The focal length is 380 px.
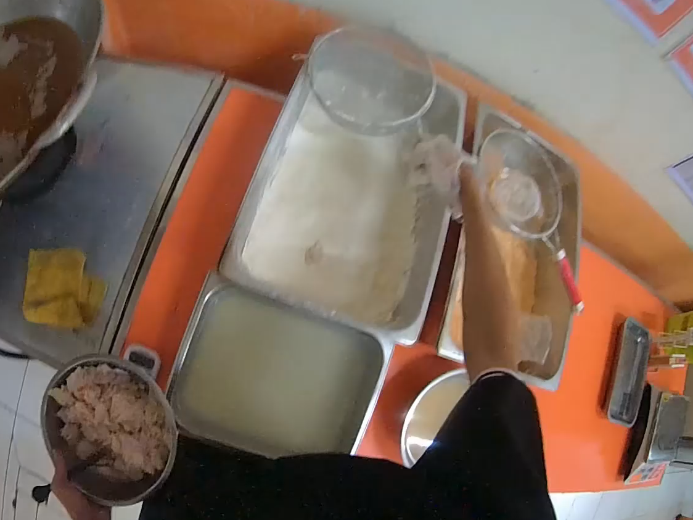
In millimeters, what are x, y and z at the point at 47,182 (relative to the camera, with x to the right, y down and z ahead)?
(-581, -161, 566)

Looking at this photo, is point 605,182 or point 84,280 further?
point 605,182

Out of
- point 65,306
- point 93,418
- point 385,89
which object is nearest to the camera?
point 93,418

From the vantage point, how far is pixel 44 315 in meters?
0.514

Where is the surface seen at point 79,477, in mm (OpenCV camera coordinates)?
(-317, 278, 327)

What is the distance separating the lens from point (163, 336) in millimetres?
593

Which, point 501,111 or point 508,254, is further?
point 508,254

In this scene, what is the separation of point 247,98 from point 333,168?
243 mm

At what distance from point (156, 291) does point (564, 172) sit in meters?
0.916

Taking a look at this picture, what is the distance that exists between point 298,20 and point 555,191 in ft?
2.218

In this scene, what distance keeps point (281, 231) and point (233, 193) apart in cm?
12.0

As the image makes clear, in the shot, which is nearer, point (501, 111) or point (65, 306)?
point (65, 306)

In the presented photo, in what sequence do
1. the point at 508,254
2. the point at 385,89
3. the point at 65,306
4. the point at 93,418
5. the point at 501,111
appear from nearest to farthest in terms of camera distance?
1. the point at 93,418
2. the point at 65,306
3. the point at 385,89
4. the point at 501,111
5. the point at 508,254

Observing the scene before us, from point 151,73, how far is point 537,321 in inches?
38.23

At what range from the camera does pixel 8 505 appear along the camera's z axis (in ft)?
2.981

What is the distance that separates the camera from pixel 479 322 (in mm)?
424

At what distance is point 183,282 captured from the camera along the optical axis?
24.56 inches

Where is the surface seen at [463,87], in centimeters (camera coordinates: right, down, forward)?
(28.2, -38.5, 77.1)

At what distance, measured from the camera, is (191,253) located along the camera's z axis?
0.640m

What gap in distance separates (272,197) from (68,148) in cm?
44.6

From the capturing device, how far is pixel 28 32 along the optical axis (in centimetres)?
41.3

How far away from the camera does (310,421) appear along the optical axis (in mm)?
622

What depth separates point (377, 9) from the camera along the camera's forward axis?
0.678 m
